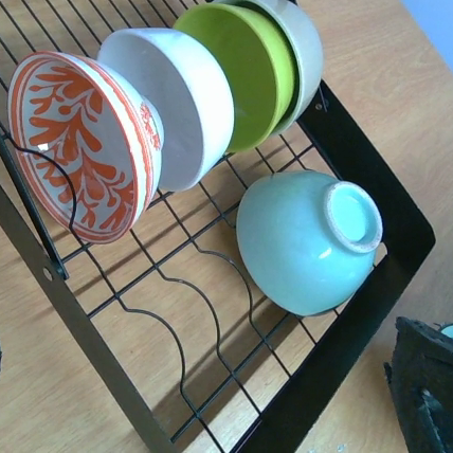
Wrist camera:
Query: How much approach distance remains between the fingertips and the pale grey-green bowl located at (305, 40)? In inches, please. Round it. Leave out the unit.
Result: 10
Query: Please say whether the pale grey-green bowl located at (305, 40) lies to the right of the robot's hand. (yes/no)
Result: yes
